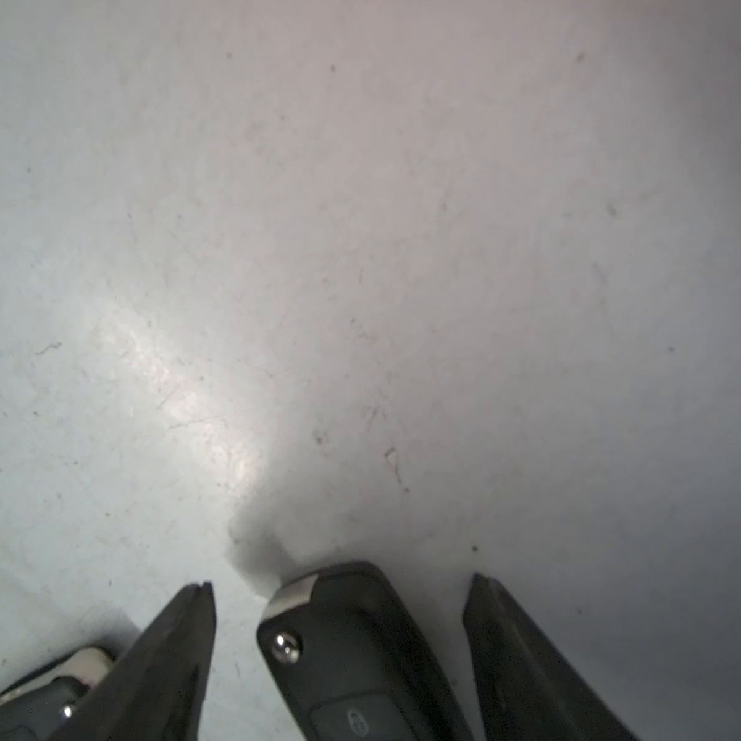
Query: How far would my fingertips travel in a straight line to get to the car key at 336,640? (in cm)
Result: 0.7 centimetres
